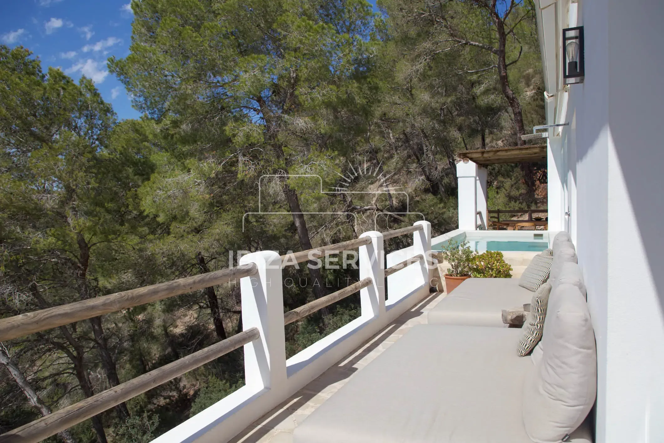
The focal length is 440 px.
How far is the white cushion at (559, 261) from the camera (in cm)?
270.1
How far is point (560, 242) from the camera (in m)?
3.279
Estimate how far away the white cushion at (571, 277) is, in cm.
212.3
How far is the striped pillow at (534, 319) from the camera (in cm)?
228.1
